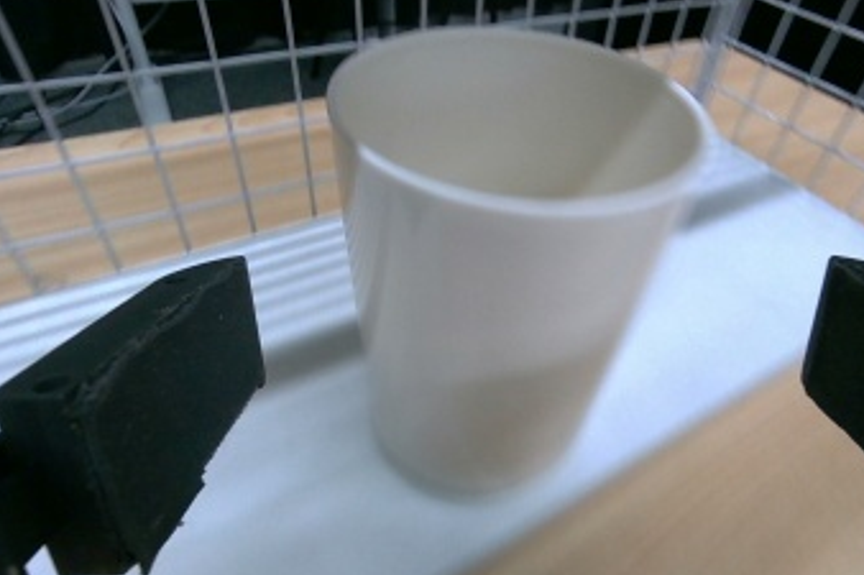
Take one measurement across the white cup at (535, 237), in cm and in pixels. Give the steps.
Actual size ≈ 10.5 cm
Edge pixels: (507, 29), (564, 444)
Size in pixels = √((564 - 507)² + (444 - 29)²) = 419 px
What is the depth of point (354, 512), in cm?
14.9
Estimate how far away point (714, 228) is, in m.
0.262
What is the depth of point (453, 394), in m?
0.121
